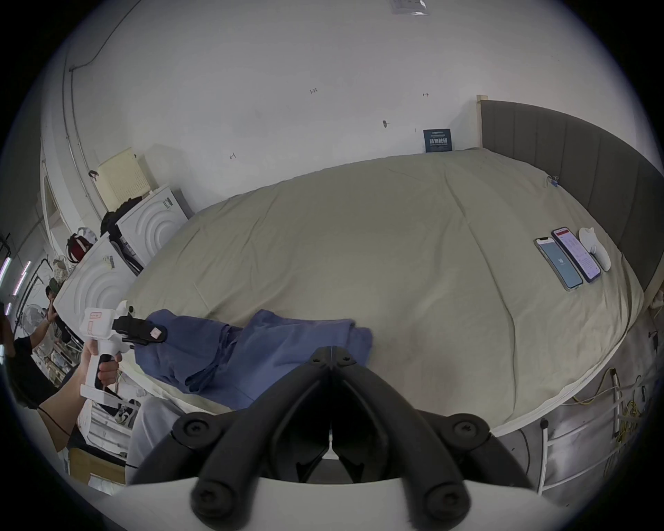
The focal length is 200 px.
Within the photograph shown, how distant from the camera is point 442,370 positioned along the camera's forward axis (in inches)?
7.89

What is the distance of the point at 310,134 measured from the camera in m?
0.976

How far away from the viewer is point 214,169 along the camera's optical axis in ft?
3.724

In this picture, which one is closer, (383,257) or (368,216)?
(383,257)

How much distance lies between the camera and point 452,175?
1.835 ft

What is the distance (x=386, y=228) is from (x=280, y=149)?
97.7 cm

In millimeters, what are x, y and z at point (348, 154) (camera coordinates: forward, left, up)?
(1040, -94, 662)

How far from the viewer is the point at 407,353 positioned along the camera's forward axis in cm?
23.3

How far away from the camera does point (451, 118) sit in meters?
0.790

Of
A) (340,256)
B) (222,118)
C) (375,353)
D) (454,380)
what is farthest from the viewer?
(222,118)

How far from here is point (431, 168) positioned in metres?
0.651

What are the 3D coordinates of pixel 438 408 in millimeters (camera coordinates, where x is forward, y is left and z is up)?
(168, -125, -167)

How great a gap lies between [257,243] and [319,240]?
0.201 m

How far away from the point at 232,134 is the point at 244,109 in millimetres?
188

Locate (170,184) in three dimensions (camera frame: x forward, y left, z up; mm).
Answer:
(1199, 1377, 695)

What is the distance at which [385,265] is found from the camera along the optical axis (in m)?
0.356

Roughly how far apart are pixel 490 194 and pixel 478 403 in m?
0.542

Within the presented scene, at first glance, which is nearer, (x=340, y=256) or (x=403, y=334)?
(x=403, y=334)

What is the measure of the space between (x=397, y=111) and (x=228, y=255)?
110.8 centimetres

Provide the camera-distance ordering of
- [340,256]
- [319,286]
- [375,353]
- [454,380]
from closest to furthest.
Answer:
[454,380], [375,353], [319,286], [340,256]

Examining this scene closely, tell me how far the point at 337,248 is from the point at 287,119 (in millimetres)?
985

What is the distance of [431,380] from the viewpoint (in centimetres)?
19.6

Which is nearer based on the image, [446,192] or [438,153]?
[446,192]
